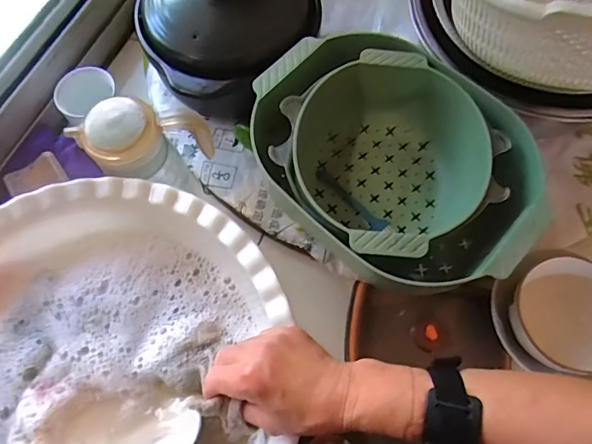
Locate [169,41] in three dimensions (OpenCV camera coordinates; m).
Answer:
(-0.149, -0.213, 0.556)

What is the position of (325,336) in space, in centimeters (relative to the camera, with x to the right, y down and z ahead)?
(3.5, 13.5, 55.7)

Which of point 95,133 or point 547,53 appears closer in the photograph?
point 95,133

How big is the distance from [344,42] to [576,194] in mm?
357

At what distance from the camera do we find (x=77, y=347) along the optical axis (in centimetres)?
47.3

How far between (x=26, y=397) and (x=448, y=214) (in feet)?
1.511

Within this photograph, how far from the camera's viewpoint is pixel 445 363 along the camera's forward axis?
351mm

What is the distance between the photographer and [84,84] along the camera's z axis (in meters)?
0.590

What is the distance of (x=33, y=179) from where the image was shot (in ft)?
1.902

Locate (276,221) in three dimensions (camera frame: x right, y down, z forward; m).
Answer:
(-0.024, -0.001, 0.576)

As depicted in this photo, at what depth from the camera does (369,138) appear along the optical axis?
564 millimetres

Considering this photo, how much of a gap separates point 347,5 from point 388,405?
1.986 ft

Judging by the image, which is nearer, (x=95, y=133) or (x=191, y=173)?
(x=95, y=133)

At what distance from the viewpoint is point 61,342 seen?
0.475m

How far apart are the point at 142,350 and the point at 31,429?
0.386 ft

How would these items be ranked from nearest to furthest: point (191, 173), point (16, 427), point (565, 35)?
point (16, 427), point (565, 35), point (191, 173)

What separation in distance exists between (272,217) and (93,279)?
21.3 centimetres

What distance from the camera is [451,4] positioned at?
1.705 ft

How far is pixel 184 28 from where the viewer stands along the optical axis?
0.553 meters

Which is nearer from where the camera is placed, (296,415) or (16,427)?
(296,415)

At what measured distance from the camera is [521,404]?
0.313 m

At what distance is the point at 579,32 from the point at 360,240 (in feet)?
1.093

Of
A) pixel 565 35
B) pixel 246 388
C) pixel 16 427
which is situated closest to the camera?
pixel 246 388
